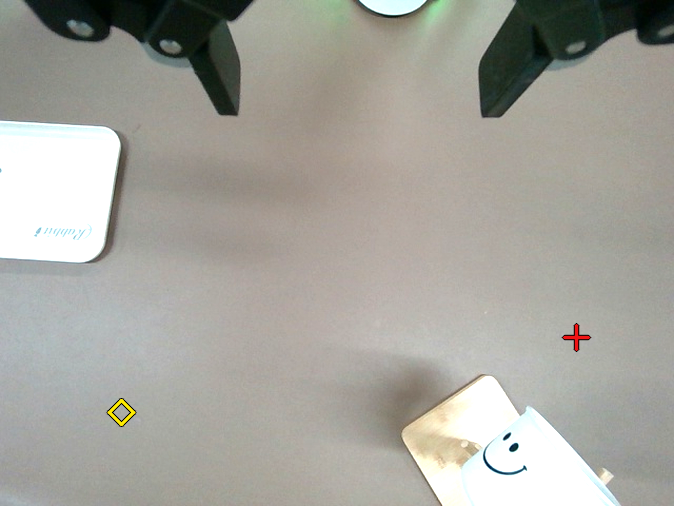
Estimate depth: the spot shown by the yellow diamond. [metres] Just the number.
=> 0.584
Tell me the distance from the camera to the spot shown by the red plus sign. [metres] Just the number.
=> 0.609
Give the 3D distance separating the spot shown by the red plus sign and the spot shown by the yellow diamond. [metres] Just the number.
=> 0.679
